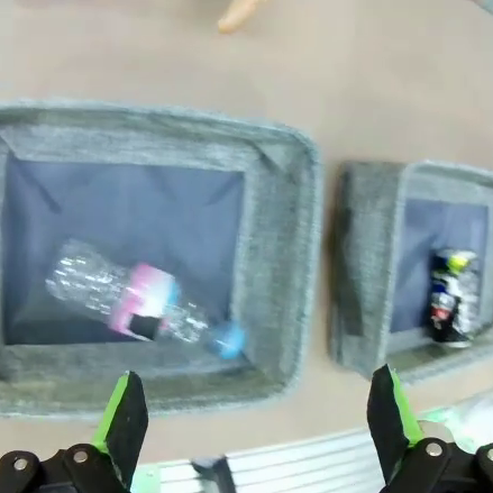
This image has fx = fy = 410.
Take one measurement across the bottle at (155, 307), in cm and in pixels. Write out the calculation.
Actual span ≈ 17.6 cm
Endpoints: (53, 266), (243, 342)
Apparent span = √((243 - 53)² + (342 - 266)²) = 205 px
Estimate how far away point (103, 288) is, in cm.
31.2
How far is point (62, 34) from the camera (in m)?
0.29
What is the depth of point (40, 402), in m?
0.28
